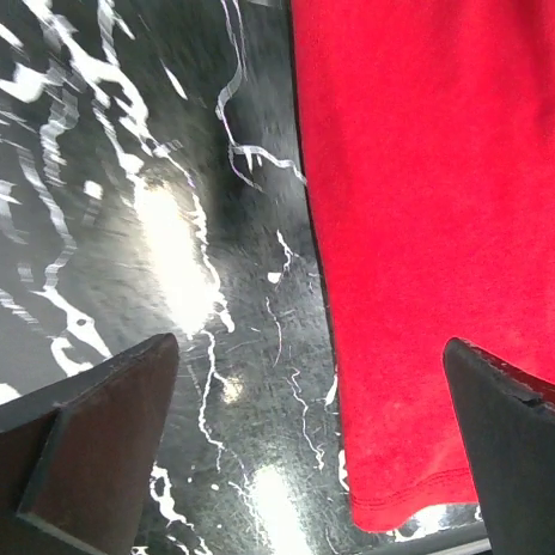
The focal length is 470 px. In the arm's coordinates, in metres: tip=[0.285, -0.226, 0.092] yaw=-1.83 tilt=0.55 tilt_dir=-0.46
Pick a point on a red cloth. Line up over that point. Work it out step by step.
Red cloth: at (502, 146)
Spot straight below the gripper: (293, 274)
Offset right in the picture ≈ 0.093 m
Offset up in the picture ≈ 0.062 m
Picture right, in the arm's axes = (cos(yaw), sin(yaw)) = (cos(-1.83), sin(-1.83)) = (-0.256, -0.967)
Picture up, in the arm's axes = (-sin(yaw), cos(yaw)) = (0.967, -0.256)
Move = offset right × picture right + offset up × picture up = 0.093 × (-0.256, -0.967) + 0.062 × (0.967, -0.256) = (0.036, -0.106) m
New position = tip + move = (0.285, -0.226) + (0.036, -0.106) = (0.321, -0.332) m
Length of the move = √(0.036² + (-0.106)²) = 0.112 m
Lined up before moving (within 0.02 m)? 0.112 ≥ 0.02, so no
